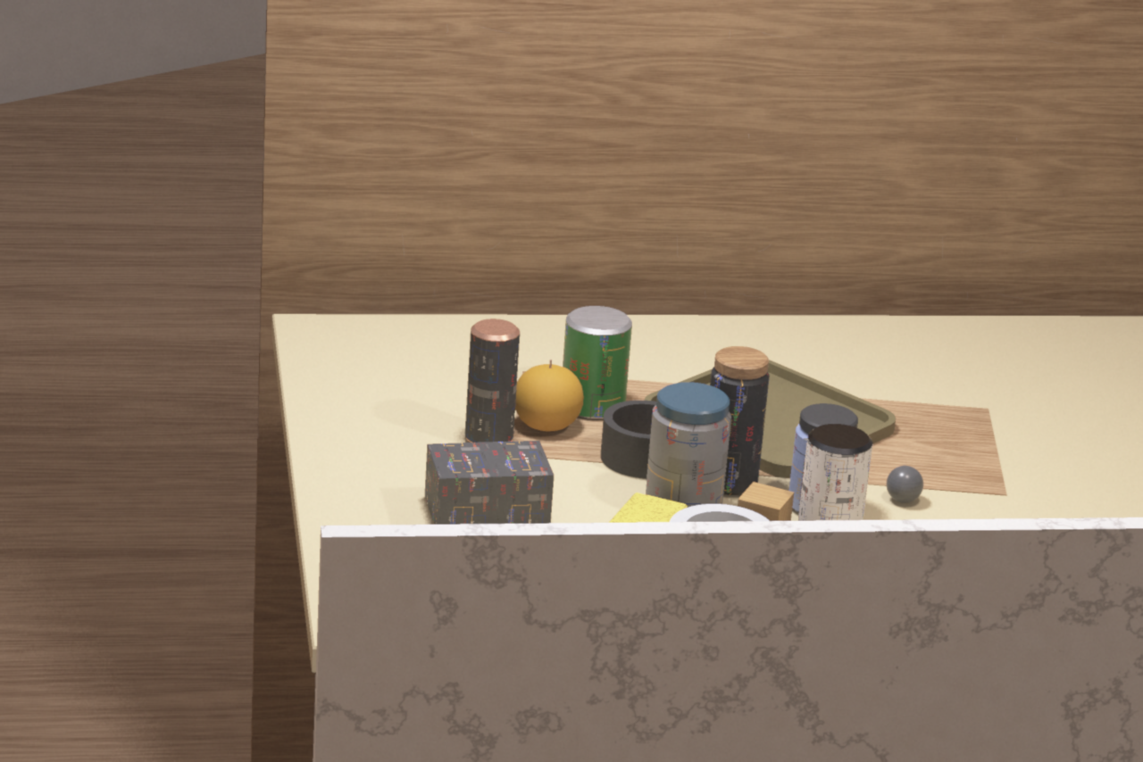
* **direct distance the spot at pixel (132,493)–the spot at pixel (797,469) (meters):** 2.0
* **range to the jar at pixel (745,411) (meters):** 2.9
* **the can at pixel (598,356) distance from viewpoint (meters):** 3.0
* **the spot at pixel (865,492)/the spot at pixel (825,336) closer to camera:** spot at pixel (865,492)
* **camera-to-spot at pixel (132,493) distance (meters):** 4.6
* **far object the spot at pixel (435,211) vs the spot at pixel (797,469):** spot at pixel (435,211)
